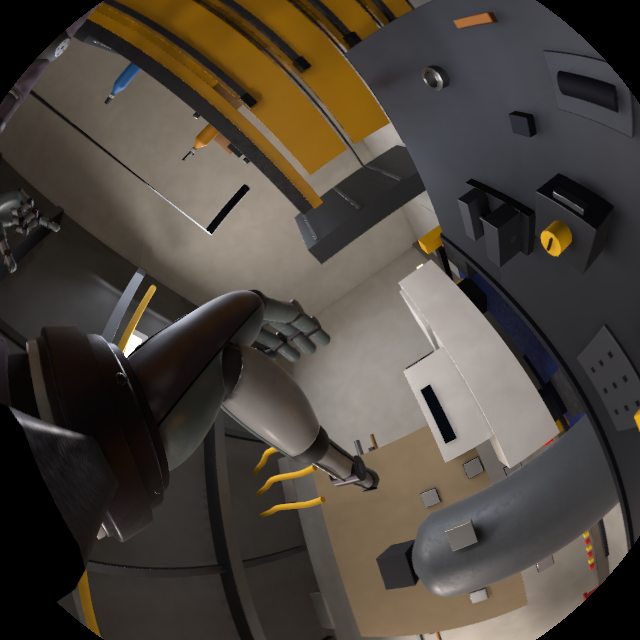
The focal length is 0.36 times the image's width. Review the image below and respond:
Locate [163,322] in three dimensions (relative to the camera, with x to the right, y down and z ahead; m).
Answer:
(-2.722, 0.043, 3.419)

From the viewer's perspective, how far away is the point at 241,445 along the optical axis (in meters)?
3.34

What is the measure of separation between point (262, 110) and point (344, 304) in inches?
177.90

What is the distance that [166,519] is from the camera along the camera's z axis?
1577 mm

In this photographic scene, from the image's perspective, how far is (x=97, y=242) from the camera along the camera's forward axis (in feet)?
8.75

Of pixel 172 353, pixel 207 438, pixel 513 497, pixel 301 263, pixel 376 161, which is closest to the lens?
pixel 172 353

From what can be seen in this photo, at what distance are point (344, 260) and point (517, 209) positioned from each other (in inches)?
169.17

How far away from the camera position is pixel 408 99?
0.39 meters

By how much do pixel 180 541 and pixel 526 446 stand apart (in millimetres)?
3590

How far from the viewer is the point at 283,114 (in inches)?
24.95

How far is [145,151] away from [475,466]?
18.623ft

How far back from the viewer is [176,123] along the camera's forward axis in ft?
6.64

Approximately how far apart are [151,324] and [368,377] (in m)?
3.81

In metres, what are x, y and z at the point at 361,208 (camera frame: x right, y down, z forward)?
(0.365, -0.980, 1.864)

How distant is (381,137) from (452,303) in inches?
91.11

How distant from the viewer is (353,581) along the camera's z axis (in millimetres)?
1400

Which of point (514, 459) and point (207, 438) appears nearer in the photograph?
point (514, 459)

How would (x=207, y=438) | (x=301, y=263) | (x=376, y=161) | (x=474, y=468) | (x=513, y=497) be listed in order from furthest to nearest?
(x=301, y=263) > (x=207, y=438) > (x=376, y=161) > (x=474, y=468) > (x=513, y=497)

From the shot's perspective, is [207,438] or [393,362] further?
[393,362]

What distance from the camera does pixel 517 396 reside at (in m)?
1.22

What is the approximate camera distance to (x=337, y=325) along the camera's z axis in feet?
15.97

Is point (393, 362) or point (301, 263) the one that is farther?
point (301, 263)

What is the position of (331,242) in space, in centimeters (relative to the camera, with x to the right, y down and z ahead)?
(10.5, -70.5, 203.6)
